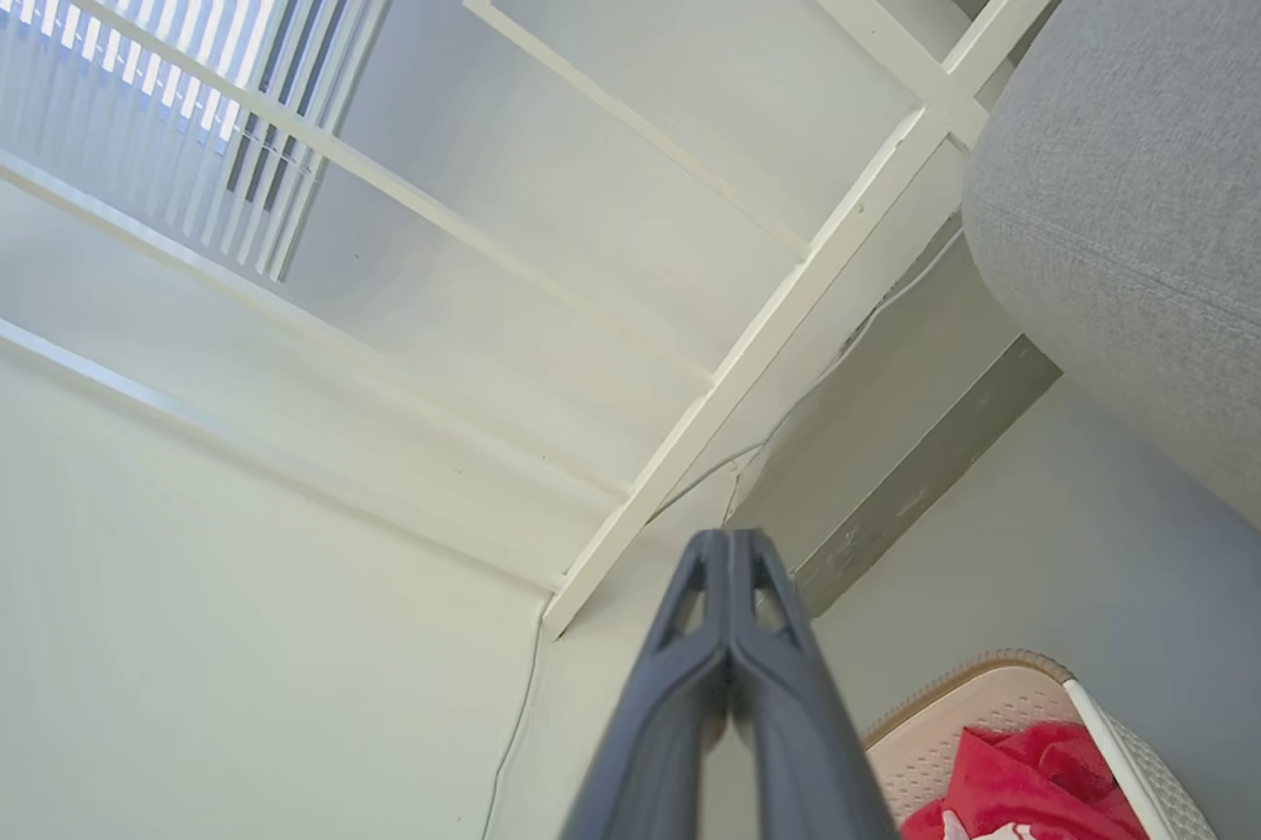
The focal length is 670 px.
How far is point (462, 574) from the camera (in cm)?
99.5
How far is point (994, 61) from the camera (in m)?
0.67
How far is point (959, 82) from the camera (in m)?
0.68
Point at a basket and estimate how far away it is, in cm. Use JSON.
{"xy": [1010, 691], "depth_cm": 45.7}
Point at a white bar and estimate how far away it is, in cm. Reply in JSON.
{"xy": [918, 135], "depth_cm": 70.6}
